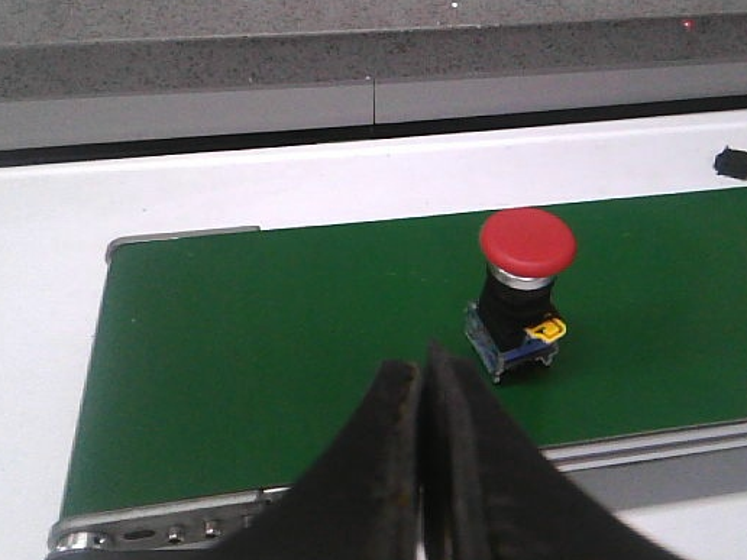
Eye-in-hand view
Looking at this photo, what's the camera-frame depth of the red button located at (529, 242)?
10.8 inches
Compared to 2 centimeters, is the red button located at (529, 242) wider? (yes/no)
yes
